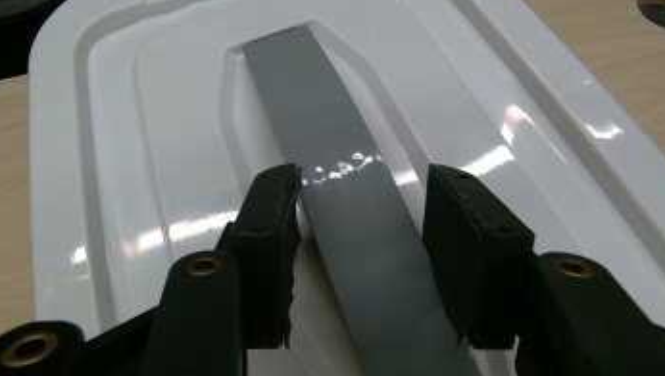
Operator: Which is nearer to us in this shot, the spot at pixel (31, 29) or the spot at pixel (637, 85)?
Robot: The spot at pixel (637, 85)
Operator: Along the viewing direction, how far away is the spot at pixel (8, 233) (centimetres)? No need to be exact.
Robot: 26 centimeters
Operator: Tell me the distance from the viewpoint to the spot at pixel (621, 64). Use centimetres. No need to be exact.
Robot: 29 centimeters
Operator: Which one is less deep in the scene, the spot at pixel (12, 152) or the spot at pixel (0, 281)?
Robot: The spot at pixel (0, 281)
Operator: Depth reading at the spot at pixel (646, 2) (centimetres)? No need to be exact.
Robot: 32 centimeters
